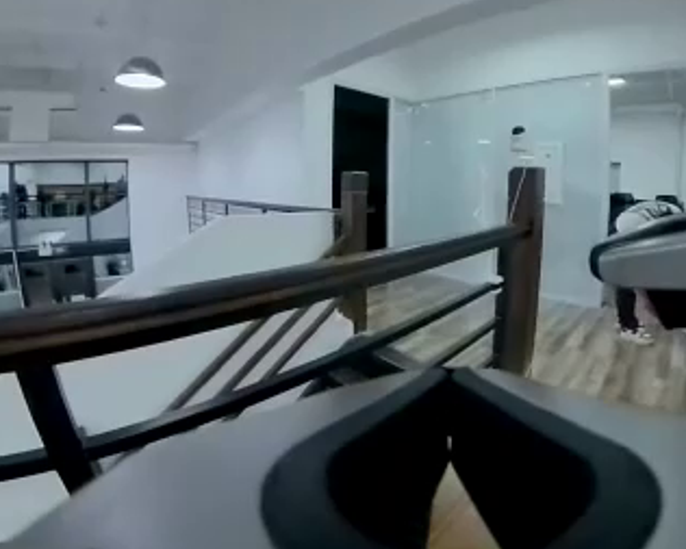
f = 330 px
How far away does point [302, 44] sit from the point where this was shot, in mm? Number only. 2448
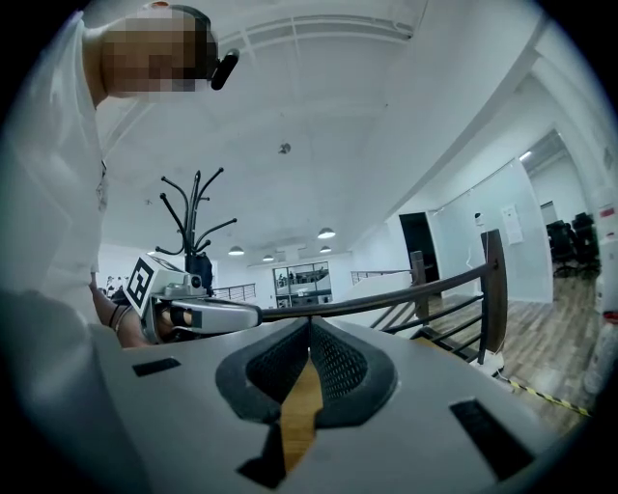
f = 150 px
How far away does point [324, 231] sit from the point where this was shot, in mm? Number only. 4319
